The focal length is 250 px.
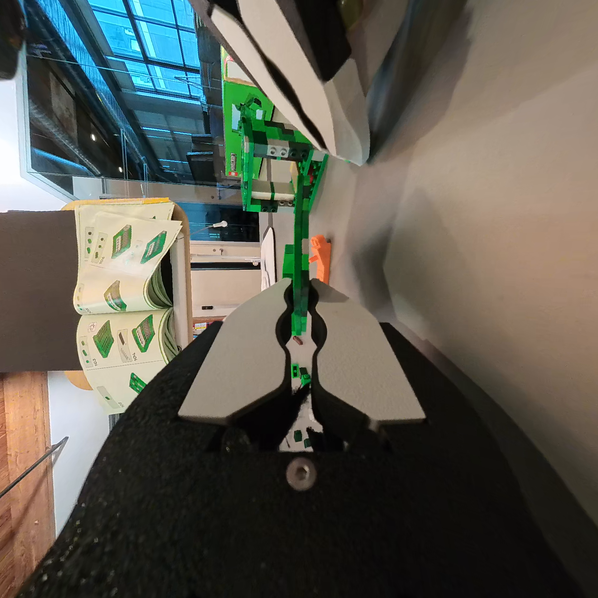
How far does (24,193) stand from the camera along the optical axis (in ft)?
7.91

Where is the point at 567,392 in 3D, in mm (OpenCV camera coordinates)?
(66, 23, 62)

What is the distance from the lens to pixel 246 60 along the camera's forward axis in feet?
0.41

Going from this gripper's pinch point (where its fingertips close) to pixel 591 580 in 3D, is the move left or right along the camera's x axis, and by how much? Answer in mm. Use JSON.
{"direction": "right", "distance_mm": 68}

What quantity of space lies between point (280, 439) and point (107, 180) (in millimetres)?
4197

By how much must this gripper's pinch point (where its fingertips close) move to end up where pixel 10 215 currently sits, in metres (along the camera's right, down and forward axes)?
(-0.515, -0.139, 0.303)

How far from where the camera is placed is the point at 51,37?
2.97 metres

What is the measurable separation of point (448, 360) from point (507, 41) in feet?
0.33

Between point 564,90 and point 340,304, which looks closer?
point 564,90

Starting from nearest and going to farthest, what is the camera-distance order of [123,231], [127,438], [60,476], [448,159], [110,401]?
1. [127,438]
2. [448,159]
3. [123,231]
4. [110,401]
5. [60,476]

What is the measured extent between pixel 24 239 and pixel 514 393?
68.2 cm

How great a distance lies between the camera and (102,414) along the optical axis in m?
3.36

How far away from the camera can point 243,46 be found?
11.6 centimetres

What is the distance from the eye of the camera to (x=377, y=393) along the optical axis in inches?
2.73

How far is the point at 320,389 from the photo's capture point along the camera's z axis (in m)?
0.07

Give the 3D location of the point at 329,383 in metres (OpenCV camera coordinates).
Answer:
(0.009, 0.024, 0.072)

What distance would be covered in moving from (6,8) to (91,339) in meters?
0.47

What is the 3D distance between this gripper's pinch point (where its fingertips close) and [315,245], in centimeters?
6.8

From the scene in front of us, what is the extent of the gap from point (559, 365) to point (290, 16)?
127 millimetres

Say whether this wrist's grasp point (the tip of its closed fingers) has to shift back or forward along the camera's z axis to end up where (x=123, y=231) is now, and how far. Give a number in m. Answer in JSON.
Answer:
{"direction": "forward", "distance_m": 0.284}

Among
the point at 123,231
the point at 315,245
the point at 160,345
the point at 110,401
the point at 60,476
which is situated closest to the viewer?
the point at 315,245

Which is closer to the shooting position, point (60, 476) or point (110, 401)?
point (110, 401)

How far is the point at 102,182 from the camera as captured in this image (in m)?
3.20

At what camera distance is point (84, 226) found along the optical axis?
17.42 inches

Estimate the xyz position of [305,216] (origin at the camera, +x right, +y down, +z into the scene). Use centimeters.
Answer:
(0.3, -3.8, 11.5)

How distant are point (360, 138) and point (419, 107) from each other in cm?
2.7

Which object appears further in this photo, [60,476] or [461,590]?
[60,476]
